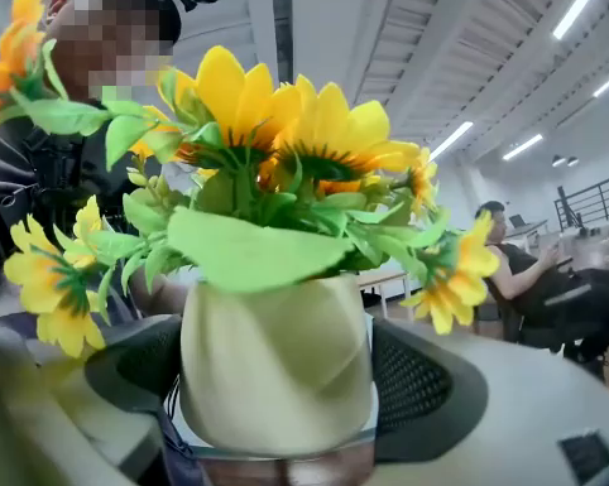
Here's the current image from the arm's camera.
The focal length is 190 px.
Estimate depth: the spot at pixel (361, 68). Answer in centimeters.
129.0 centimeters.
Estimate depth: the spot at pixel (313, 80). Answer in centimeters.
136.6 centimeters.
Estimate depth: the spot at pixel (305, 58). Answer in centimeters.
112.3 centimeters.
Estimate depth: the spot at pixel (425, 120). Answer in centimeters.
265.0 centimeters.
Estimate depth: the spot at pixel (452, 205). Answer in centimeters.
375.6 centimeters.
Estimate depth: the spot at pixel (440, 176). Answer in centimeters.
381.9 centimeters.
